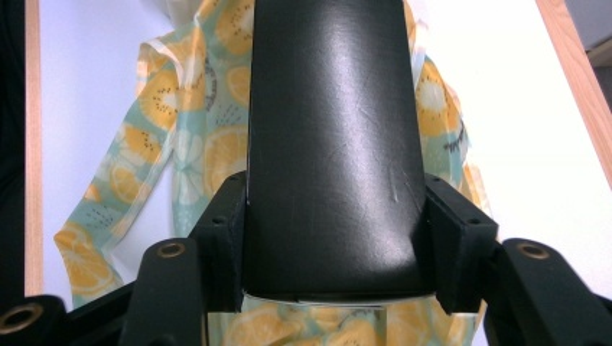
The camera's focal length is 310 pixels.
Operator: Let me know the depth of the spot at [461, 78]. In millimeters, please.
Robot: 311
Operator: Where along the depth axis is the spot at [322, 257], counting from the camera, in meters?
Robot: 0.084
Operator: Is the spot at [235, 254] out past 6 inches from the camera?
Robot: No.
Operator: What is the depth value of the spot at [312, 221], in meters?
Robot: 0.086
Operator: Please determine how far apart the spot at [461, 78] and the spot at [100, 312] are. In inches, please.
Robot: 13.4
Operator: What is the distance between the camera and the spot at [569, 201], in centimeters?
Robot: 30.0
